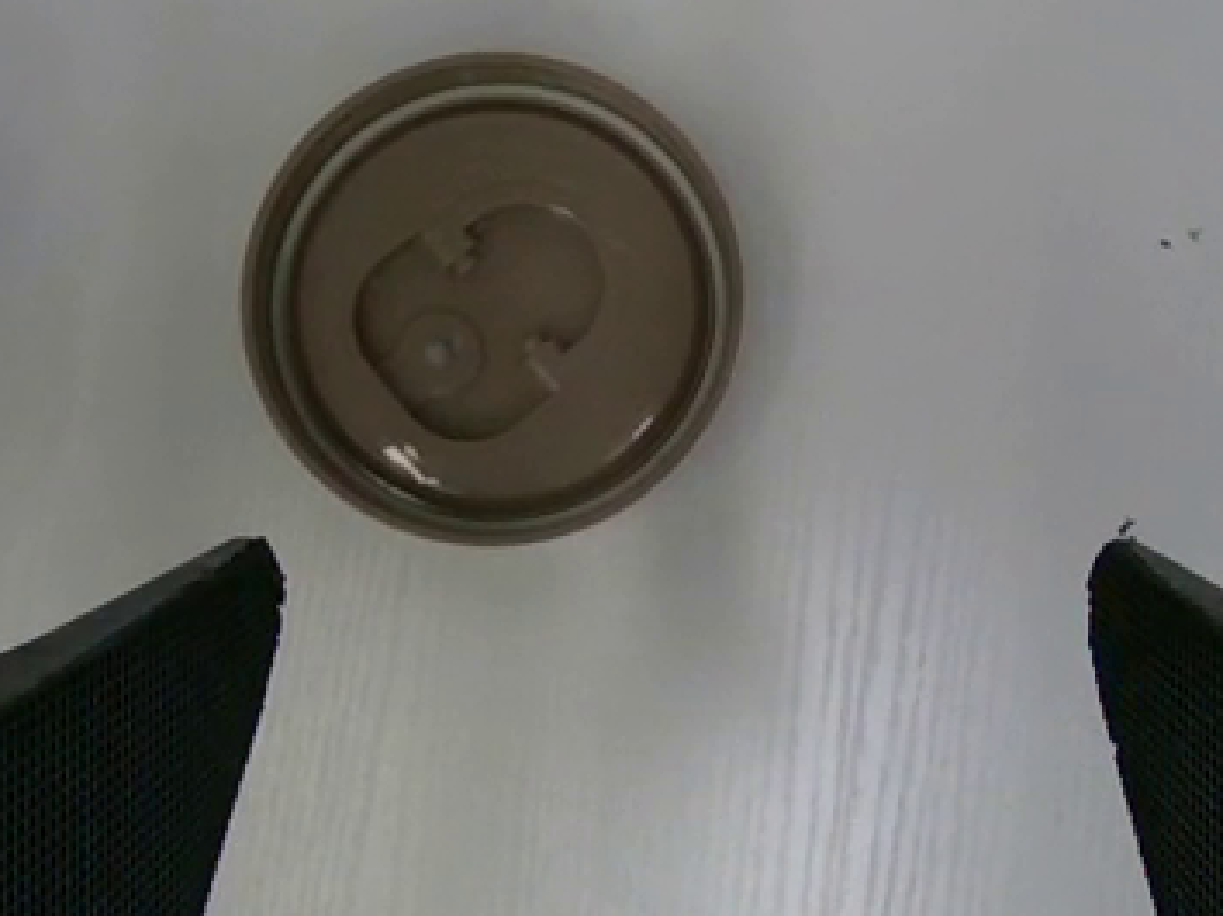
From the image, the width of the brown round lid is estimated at 11.6 cm.
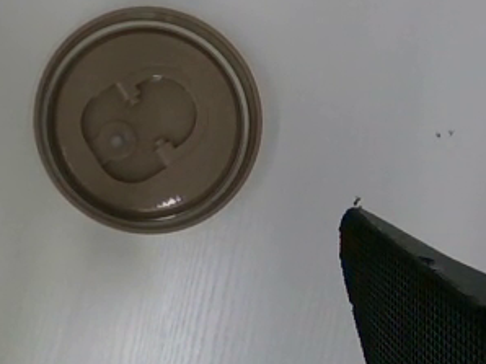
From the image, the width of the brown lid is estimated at 11.6 cm.
